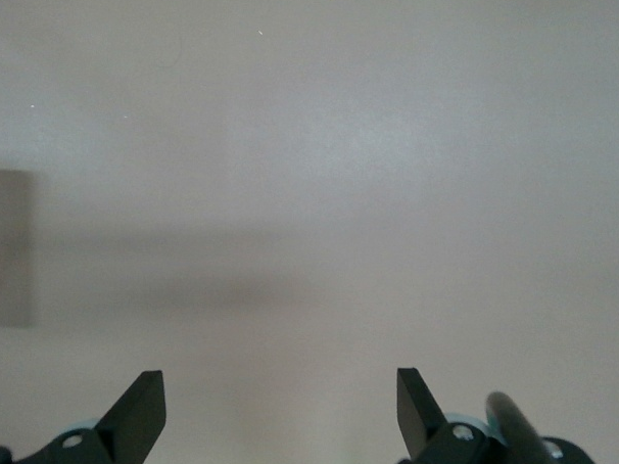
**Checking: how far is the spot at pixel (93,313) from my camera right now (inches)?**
It's 25.2in away.

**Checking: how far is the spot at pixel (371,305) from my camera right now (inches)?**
It's 25.5in away.

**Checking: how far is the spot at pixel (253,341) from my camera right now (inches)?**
It's 25.6in away.

